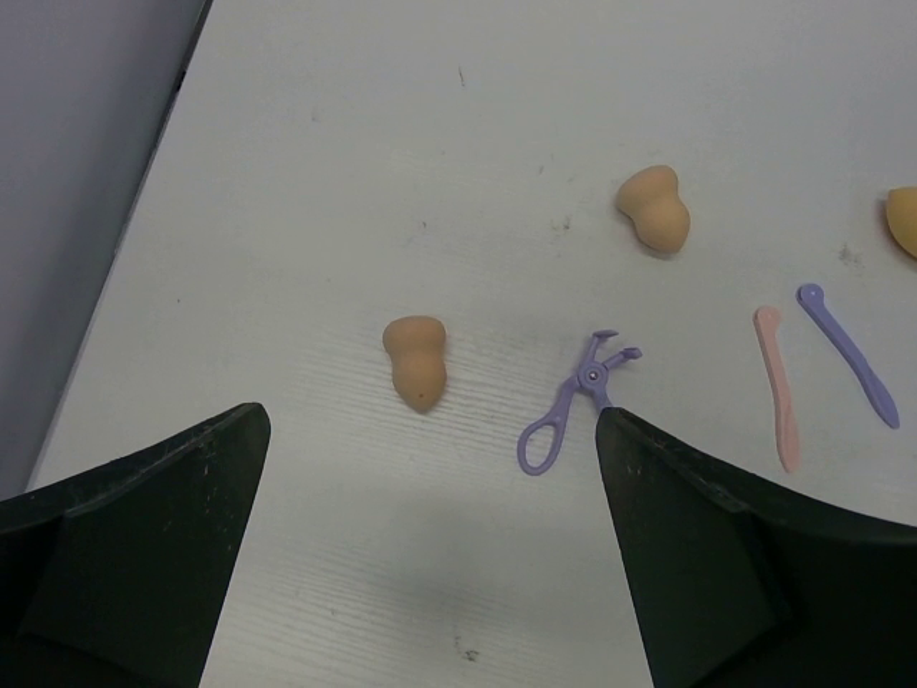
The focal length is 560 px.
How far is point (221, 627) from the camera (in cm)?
32.5
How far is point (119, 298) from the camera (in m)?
0.365
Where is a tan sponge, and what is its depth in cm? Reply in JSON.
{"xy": [416, 361], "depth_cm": 32.7}
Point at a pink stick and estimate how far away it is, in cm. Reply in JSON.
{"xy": [775, 384], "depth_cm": 35.3}
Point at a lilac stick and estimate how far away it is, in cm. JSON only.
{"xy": [848, 353], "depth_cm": 35.8}
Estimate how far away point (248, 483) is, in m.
0.137
